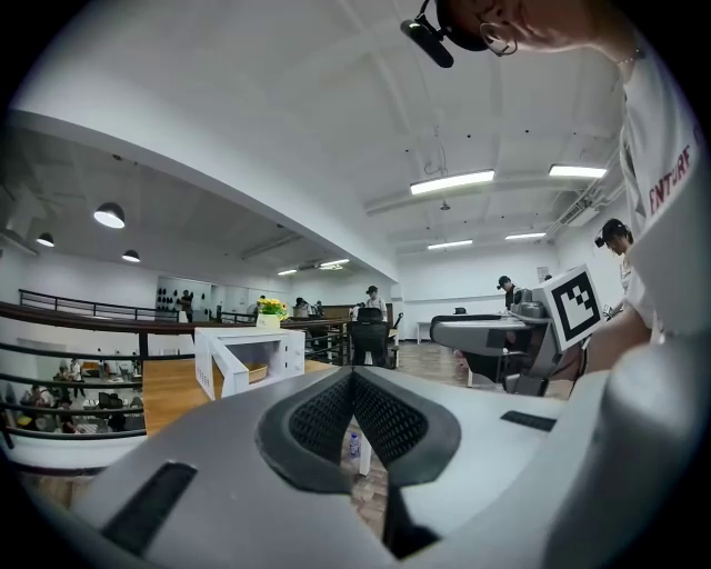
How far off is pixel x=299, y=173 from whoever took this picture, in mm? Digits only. 1883
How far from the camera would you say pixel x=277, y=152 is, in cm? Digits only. 155.1
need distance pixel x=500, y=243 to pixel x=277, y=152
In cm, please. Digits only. 646.1
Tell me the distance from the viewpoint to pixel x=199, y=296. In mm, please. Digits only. 4510
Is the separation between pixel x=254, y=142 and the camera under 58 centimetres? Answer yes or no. no
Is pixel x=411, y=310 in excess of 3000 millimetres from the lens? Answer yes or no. yes
